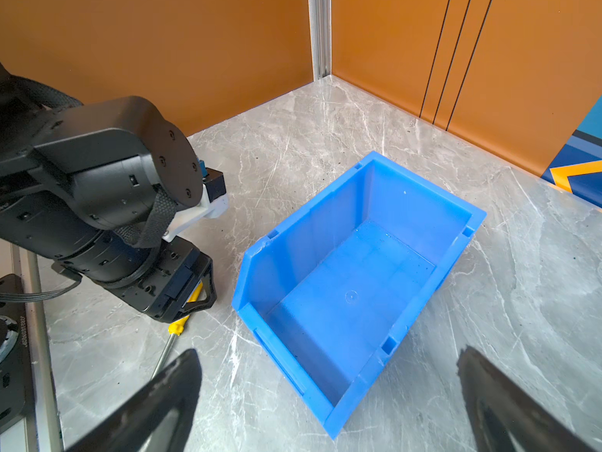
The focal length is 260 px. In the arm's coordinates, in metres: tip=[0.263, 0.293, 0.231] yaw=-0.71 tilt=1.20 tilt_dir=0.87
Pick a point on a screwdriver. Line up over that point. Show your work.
Screwdriver: pixel (172, 330)
Spot straight below the gripper: (332, 413)
Error right in the picture ≈ -0.187 m
Error up in the picture ≈ 0.083 m
Picture right, in the arm's axes = (cos(yaw), sin(yaw)) = (cos(-0.71), sin(-0.71)) = (0.758, -0.652)
Picture up, in the arm's axes = (-sin(yaw), cos(yaw)) = (0.652, 0.758)
Move = error right × picture right + error up × picture up = -0.187 × (0.758, -0.652) + 0.083 × (0.652, 0.758) = (-0.088, 0.185) m
New position = tip + move = (0.263, 0.293) + (-0.088, 0.185) = (0.175, 0.478) m
Length of the move = √((-0.088)² + 0.185²) = 0.205 m
Lined up to begin with (within 0.02 m)? 0.205 ≥ 0.02, so no
